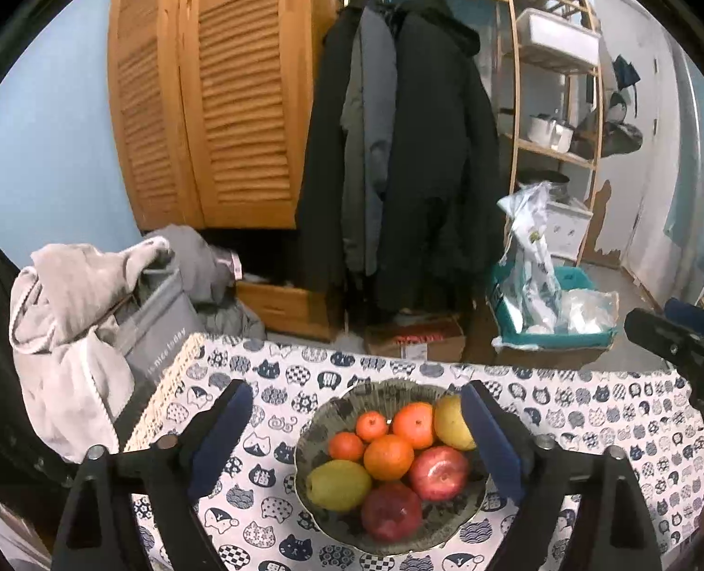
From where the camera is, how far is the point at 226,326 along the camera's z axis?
81.9cm

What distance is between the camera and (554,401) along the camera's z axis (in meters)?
0.364

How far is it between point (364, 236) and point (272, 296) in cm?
43.5

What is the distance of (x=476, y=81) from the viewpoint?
0.465 m

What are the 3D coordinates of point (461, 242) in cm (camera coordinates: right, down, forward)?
(26.0, -10.6, 64.8)

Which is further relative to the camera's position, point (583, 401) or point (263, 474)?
point (583, 401)

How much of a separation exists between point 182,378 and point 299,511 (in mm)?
300

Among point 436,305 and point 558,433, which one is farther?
point 436,305

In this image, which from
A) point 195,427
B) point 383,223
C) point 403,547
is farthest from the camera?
point 383,223

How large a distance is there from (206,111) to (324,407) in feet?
2.484

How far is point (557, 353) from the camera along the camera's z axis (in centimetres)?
53.6

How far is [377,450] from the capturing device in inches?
11.60

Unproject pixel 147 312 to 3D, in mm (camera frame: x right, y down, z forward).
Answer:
(-358, 42, 410)

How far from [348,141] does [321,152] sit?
6.7 centimetres

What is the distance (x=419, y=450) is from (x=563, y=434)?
0.248m

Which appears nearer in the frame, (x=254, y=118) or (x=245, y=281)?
(x=254, y=118)

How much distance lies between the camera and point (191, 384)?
417mm

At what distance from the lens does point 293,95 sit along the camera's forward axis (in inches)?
21.12

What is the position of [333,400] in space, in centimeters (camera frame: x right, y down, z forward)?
(-2.9, 17.3, 40.7)

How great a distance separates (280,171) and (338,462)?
2.086 feet

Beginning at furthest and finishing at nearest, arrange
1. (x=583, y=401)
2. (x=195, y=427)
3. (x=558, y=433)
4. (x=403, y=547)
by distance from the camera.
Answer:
(x=583, y=401)
(x=558, y=433)
(x=403, y=547)
(x=195, y=427)

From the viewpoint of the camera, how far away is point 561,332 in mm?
551

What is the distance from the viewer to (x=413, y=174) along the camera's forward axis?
50.3 centimetres
